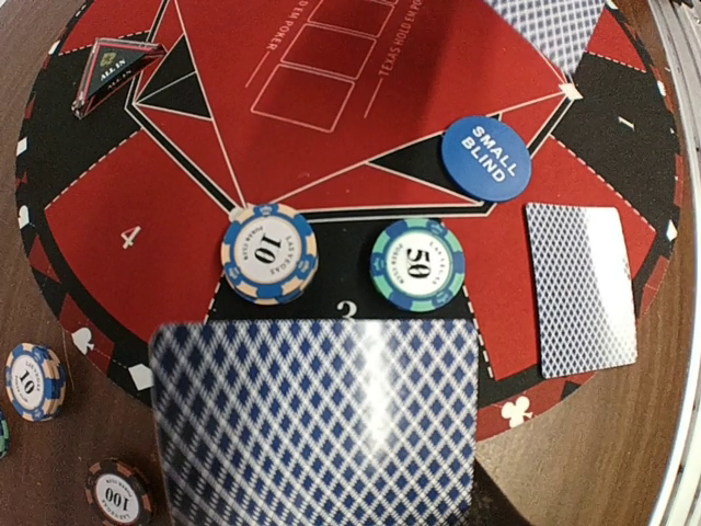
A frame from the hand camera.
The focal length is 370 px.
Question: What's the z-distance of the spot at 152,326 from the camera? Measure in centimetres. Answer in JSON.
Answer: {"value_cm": 15.2}

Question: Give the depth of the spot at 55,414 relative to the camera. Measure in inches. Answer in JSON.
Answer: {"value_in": 5.3}

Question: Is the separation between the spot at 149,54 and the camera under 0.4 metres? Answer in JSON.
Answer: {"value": true}

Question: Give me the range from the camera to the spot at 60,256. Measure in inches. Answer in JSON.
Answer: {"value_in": 6.1}

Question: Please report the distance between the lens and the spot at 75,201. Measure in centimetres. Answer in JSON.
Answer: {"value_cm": 16.1}

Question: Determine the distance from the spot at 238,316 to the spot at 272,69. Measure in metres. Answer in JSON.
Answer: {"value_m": 0.134}

